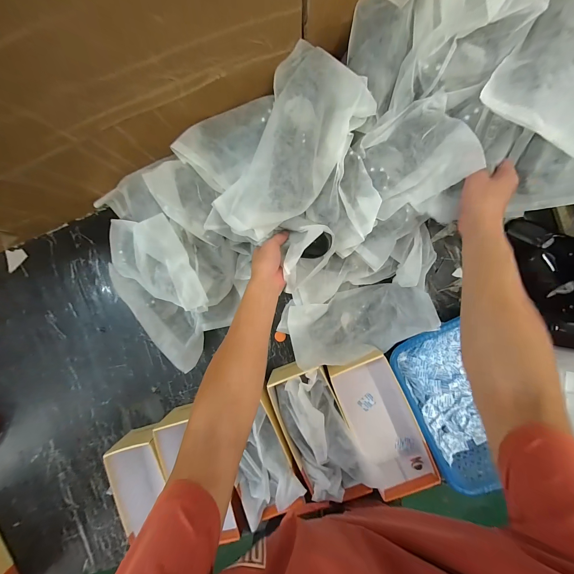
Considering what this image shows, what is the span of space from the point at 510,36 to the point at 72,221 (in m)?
0.905

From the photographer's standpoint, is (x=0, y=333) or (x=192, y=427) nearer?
(x=192, y=427)

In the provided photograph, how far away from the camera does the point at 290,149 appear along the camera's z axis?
0.389m

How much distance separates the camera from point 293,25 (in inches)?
13.59

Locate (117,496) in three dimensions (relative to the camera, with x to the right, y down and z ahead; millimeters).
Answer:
(-377, 465, 551)

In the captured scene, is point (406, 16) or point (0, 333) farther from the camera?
point (0, 333)

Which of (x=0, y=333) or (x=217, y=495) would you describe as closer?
(x=217, y=495)

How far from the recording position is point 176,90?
378 mm

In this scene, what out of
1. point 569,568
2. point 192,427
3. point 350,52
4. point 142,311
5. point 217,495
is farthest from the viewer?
point 142,311

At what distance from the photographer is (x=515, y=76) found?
1.091 feet

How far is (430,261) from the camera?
1.725 feet

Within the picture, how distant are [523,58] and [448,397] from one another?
59.0 centimetres

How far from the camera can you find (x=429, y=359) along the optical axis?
0.528m

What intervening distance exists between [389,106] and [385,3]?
4.68 inches

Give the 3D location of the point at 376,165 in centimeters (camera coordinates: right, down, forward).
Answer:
(15.6, -21.2, 43.4)

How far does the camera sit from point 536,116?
1.114ft

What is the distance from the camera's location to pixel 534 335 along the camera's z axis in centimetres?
28.9

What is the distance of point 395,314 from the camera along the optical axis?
50.2 cm

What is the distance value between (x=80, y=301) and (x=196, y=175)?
1.561ft

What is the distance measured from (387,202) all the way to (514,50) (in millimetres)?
237

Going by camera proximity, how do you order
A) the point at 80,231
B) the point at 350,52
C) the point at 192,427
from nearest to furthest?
the point at 192,427 → the point at 350,52 → the point at 80,231

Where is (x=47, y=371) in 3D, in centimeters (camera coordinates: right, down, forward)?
(-64.9, 22.9, 67.3)

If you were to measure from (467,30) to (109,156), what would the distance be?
615mm
